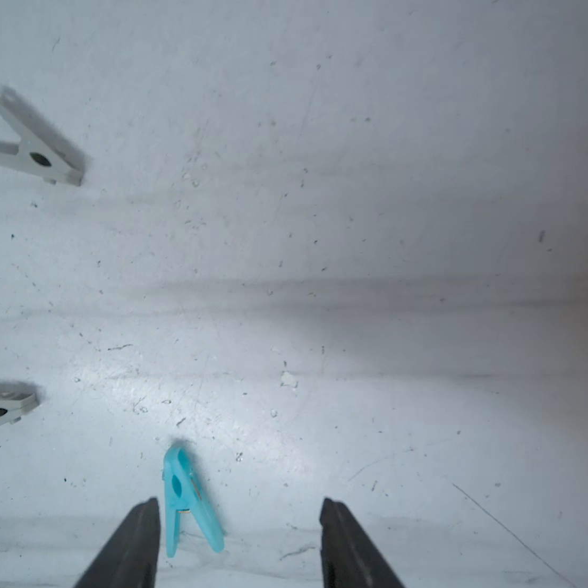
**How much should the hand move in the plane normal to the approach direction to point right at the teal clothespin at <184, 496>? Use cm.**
3.1 cm left, then 7.3 cm down

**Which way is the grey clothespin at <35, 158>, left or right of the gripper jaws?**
left

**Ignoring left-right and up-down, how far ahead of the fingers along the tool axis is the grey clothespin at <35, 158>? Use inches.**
4.9 in

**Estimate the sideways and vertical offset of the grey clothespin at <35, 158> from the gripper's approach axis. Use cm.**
10.2 cm left, then 7.6 cm up

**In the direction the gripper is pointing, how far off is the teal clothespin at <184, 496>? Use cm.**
6.5 cm

